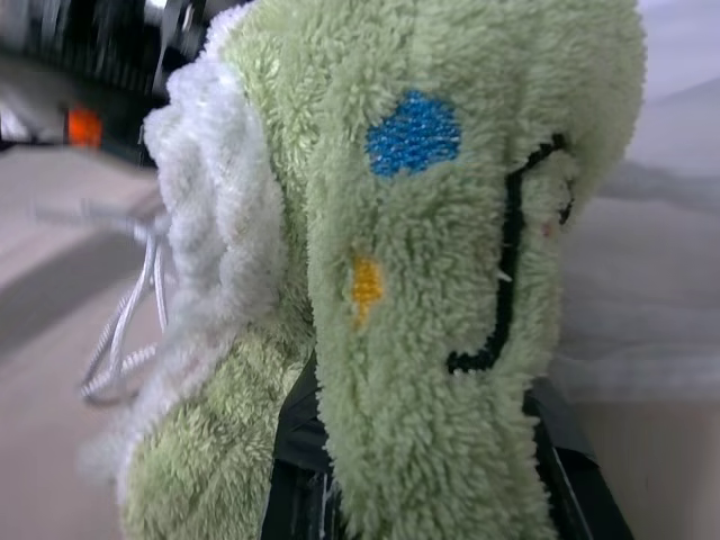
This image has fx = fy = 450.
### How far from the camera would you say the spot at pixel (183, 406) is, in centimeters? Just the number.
9.3

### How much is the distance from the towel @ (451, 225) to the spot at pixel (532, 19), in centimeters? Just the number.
2.7

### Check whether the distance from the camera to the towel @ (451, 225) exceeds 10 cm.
nope

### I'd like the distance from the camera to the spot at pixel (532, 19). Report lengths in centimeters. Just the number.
5.3

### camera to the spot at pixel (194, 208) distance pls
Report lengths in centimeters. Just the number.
8.0

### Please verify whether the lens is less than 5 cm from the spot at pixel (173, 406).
nope

